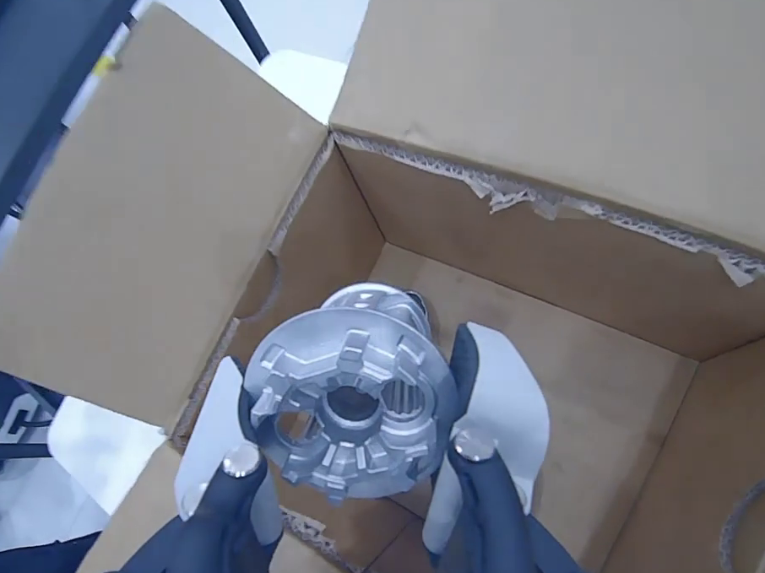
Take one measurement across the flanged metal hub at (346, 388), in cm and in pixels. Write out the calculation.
Physical span ≈ 5.7 cm
Opposite edges: (316, 310), (388, 494)
Apparent span = √((388 - 316)² + (494 - 310)²) = 198 px
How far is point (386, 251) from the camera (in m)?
0.413
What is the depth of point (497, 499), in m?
0.076
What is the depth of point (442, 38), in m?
0.233
